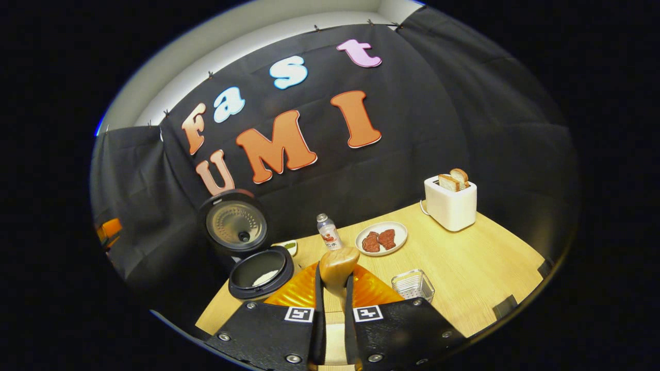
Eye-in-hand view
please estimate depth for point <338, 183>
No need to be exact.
79 cm, roughly.
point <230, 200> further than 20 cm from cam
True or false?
true
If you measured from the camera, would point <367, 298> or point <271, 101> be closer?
Pretty sure it's point <367, 298>.
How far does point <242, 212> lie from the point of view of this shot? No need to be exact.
Its depth is about 45 cm.
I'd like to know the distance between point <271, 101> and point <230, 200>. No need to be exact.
Just about 59 cm.
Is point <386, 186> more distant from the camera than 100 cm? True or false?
false
